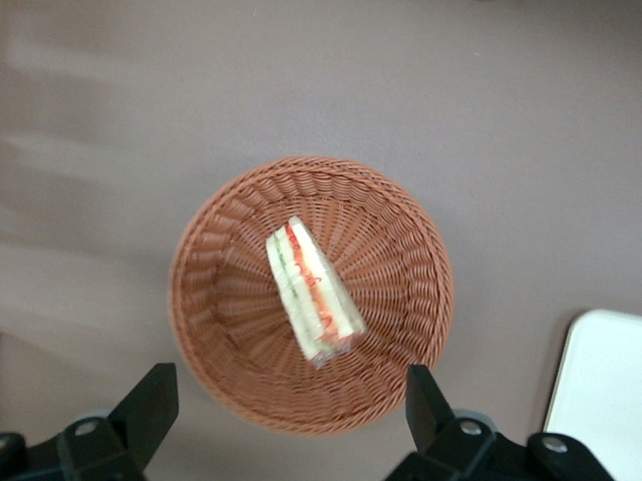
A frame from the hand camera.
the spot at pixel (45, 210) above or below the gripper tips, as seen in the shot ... Above.
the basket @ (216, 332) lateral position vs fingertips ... Left by 108 mm.
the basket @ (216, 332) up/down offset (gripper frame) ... Down by 90 mm.
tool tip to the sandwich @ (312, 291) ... 190 mm.
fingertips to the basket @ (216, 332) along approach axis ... 265 mm.
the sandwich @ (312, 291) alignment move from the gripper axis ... Right by 3 mm; down by 20 mm.
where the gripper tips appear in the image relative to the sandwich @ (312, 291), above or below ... Below.
